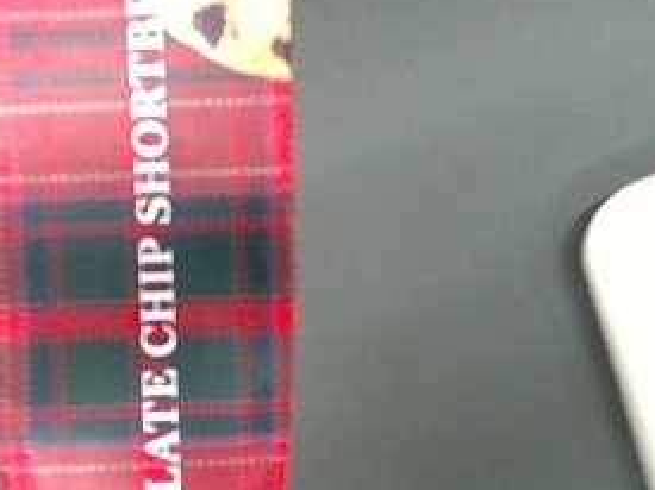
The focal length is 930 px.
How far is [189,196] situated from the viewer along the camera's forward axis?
0.112 meters

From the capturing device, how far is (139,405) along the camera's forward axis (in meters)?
0.109

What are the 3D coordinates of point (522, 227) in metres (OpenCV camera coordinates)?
(0.108, -0.008, 0.535)

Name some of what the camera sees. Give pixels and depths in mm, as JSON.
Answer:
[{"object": "red cookie box", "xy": [132, 308], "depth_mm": 110}]

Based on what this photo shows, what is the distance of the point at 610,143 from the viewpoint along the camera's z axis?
0.542 m

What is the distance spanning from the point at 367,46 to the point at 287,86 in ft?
1.336

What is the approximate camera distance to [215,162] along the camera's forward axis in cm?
11.3

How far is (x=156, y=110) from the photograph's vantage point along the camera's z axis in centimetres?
11.1

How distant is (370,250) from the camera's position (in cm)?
51.9

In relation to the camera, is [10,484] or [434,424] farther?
[434,424]

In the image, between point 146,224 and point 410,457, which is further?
point 410,457

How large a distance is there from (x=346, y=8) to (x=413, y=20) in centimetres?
3.6

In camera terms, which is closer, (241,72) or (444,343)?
(241,72)

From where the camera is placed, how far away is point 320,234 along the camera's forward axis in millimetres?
514

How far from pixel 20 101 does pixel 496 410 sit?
0.462 m

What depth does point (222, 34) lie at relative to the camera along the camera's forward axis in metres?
0.114

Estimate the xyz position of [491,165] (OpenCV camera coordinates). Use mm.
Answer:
(89, -42, 530)

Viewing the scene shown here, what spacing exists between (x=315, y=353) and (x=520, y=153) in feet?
0.516
